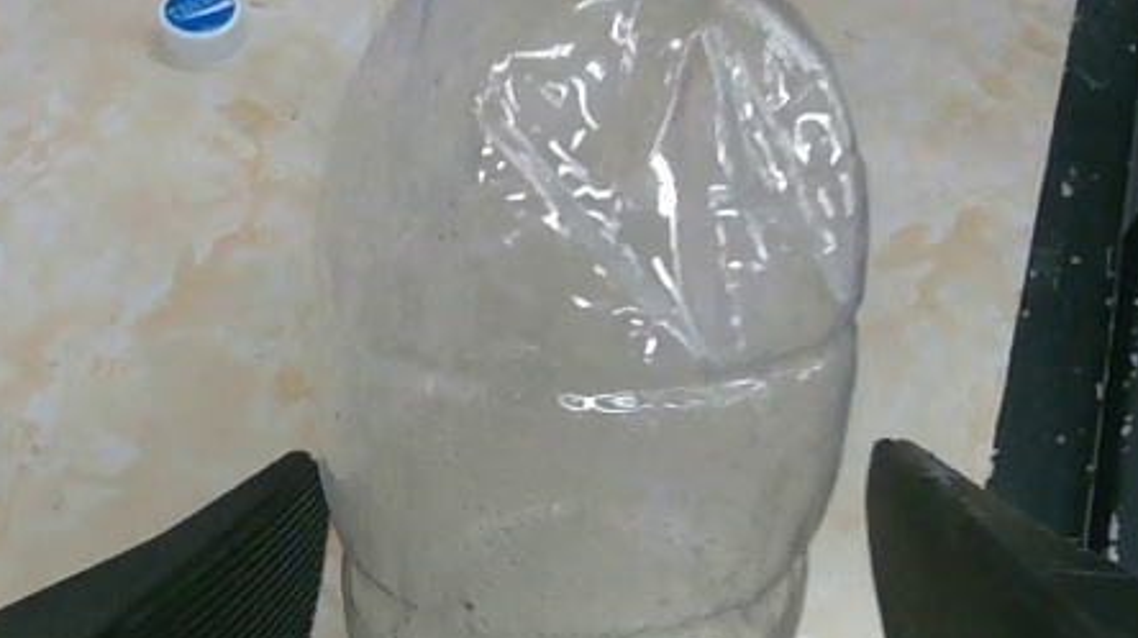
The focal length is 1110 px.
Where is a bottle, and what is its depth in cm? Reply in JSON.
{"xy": [593, 203], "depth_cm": 9.6}
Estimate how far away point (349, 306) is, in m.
0.108
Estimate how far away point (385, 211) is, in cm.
10.1
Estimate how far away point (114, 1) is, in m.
0.416
